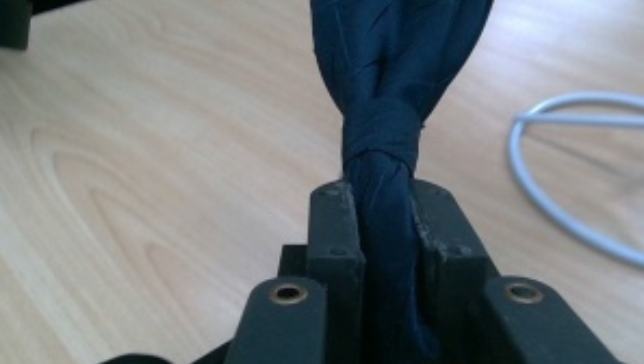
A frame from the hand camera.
Measured from the camera, point 573,245 is 20.1 cm away.
Measured from the camera, point 111,66 is 31.5 cm away.
Measured from the camera, point 116,287 is 18.9 cm away.
